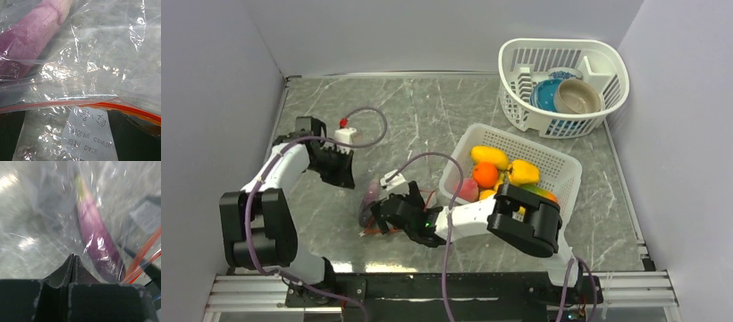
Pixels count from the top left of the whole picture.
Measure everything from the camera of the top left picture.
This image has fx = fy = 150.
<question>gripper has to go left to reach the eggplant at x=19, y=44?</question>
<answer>Yes</answer>
